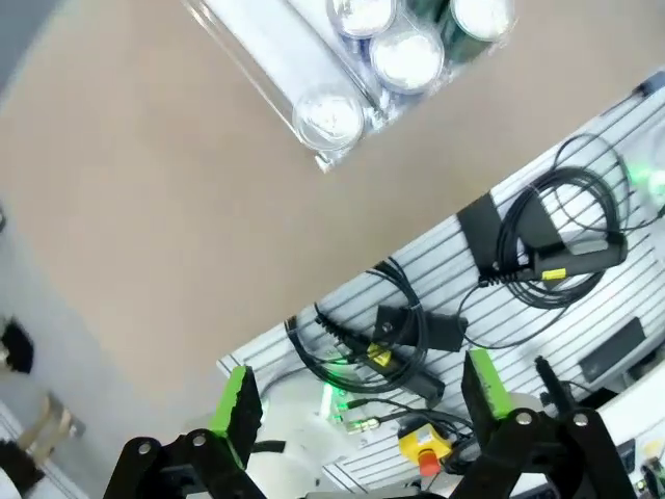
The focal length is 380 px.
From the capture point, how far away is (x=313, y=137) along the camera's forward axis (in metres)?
0.28

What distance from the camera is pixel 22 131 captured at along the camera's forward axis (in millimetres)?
445

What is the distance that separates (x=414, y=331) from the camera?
1.937 ft

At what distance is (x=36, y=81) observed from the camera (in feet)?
1.36

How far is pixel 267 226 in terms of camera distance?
436 millimetres

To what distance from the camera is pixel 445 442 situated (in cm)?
62.1

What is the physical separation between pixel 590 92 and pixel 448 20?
22.7 cm

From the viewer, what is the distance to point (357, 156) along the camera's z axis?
1.302ft

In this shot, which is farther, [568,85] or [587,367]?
[587,367]

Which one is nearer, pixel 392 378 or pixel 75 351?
pixel 392 378

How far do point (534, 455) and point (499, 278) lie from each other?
0.48 meters

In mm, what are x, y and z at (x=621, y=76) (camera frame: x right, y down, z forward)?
(346, -211, 315)

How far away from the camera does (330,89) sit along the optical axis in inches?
10.34

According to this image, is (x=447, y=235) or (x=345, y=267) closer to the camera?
(x=345, y=267)

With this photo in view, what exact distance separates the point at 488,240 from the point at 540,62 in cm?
27.7

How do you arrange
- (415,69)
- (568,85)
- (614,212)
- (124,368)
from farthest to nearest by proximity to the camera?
(124,368) > (614,212) > (568,85) > (415,69)

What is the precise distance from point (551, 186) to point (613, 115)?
0.569 feet

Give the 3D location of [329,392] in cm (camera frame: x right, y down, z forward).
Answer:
(-0.2, 24.0, 62.3)

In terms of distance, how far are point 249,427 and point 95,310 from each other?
0.54 meters

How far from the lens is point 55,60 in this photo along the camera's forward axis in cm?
40.1

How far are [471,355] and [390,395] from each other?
1.816 ft

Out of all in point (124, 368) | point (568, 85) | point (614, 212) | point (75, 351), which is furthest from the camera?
point (75, 351)

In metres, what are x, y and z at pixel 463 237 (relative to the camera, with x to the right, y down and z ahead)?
(0.201, -0.024, 0.548)
